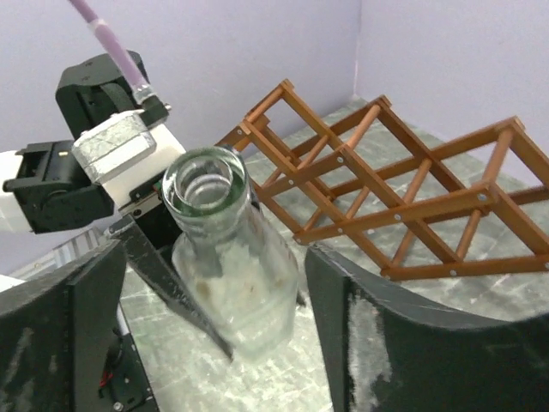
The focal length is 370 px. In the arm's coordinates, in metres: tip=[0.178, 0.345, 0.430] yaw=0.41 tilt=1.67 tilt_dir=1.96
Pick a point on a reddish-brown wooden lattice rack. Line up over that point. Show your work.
Reddish-brown wooden lattice rack: at (476, 201)
Spot straight below the gripper: (215, 251)
Gap right in the picture ~ 0.225 m
Gap up in the picture ~ 0.182 m
Picture right, in the arm's axes = (cos(yaw), sin(yaw)) = (cos(0.41), sin(0.41)) = (0.917, 0.399)
Picture up, in the arm's axes = (-sin(yaw), cos(yaw)) = (-0.399, 0.917)
Move = gap right * picture right + gap up * picture up = 0.225 * (0.917, 0.399) + 0.182 * (-0.399, 0.917) = (0.134, 0.257) m
New position = tip + move = (0.178, 0.345) + (0.134, 0.257) = (0.312, 0.602) m
Length of the move = sqrt(0.134**2 + 0.257**2) = 0.290 m
Lined up before the move (within 0.02 m)? 0.290 >= 0.02, so no
